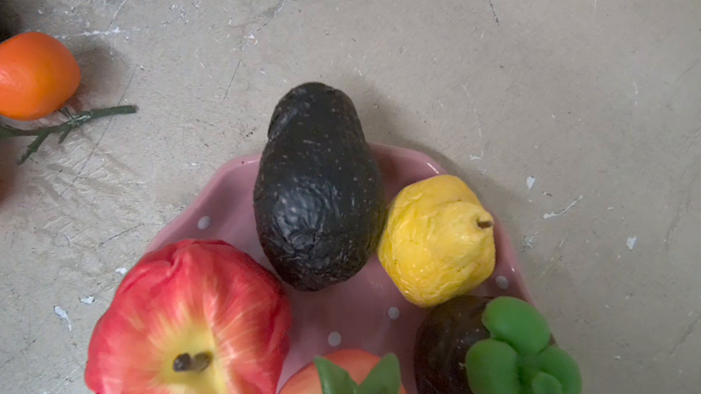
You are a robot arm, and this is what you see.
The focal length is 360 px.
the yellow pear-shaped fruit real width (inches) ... 1.9
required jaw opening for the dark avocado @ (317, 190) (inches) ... 2.0
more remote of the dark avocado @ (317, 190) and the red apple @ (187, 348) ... dark avocado
